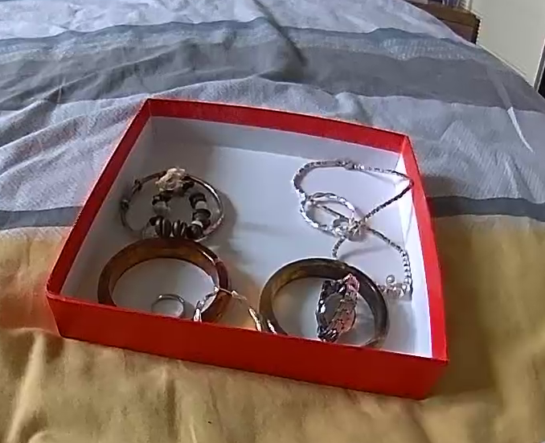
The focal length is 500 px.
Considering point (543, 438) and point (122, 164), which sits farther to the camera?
point (122, 164)

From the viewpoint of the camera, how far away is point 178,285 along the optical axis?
28.3cm

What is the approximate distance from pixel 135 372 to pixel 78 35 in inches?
22.29

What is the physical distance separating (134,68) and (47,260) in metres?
0.307

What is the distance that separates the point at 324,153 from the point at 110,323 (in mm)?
227

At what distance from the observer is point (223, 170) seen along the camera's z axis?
37.3 cm

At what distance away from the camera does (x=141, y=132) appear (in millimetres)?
361

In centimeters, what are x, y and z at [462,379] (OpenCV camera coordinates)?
(10.9, 8.1, 25.1)

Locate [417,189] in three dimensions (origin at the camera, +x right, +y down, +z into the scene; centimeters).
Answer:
(10.1, -2.4, 33.3)

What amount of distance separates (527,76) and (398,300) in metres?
1.532

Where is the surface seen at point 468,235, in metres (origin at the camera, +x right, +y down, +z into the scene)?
(0.144, 0.005, 0.343)

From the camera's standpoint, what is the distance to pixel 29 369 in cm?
21.9

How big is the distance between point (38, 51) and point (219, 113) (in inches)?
14.21

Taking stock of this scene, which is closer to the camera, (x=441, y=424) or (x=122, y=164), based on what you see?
(x=441, y=424)

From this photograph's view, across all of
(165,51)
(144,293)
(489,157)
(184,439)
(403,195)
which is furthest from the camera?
(165,51)

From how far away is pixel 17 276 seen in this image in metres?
0.261

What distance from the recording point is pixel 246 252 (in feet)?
1.021

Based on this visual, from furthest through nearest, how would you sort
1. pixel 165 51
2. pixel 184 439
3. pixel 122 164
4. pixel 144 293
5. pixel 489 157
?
pixel 165 51, pixel 489 157, pixel 122 164, pixel 144 293, pixel 184 439

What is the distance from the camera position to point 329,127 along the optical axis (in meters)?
0.380

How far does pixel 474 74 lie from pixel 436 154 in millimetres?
288

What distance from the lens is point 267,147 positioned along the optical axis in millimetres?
394

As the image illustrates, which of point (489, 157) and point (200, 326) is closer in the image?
point (200, 326)

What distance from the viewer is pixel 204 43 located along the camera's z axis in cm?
60.1
